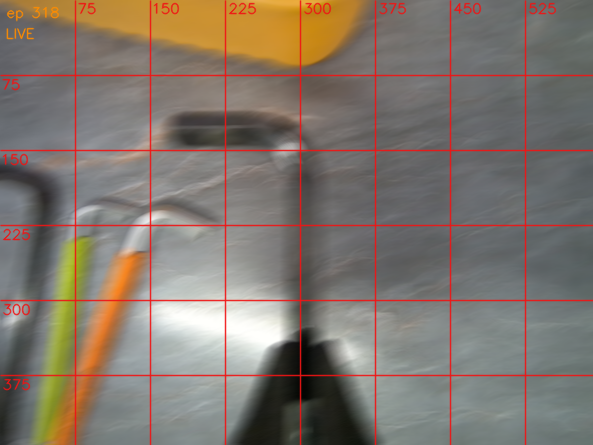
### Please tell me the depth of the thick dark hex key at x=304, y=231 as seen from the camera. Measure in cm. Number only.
8.6

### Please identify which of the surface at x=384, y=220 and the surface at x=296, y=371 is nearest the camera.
surface at x=296, y=371

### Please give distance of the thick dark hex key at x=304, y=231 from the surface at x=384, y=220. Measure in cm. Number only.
8.5

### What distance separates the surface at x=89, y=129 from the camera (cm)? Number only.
15.2

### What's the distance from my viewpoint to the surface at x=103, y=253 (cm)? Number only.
15.6

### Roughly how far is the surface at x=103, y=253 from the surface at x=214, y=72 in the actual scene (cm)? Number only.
12.5

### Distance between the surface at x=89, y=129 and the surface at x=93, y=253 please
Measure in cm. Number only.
7.1

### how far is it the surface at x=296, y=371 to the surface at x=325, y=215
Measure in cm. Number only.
8.8

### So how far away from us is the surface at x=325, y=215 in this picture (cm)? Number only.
15.4

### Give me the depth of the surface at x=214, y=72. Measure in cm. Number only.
15.0

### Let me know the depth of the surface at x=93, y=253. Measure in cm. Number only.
15.6

